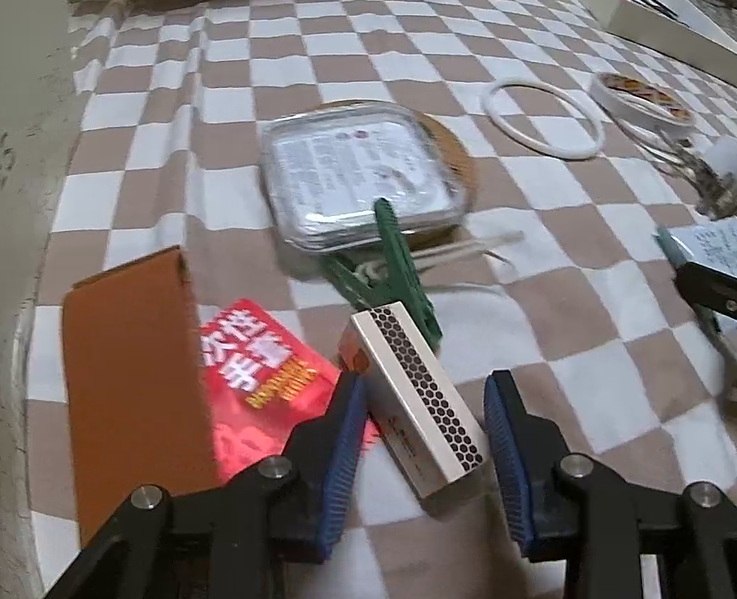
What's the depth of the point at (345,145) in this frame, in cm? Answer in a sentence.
From the viewpoint of this photo, the point at (345,145) is 17.9 cm away.
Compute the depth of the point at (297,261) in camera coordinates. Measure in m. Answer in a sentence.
The distance from the camera to the point at (297,261) is 0.163 m.
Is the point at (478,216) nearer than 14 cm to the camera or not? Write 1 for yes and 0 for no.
0
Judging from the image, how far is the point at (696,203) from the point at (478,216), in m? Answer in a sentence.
The estimated distance from the point at (478,216) to the point at (696,203) is 0.166 m.
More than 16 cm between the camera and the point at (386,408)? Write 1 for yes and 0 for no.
0
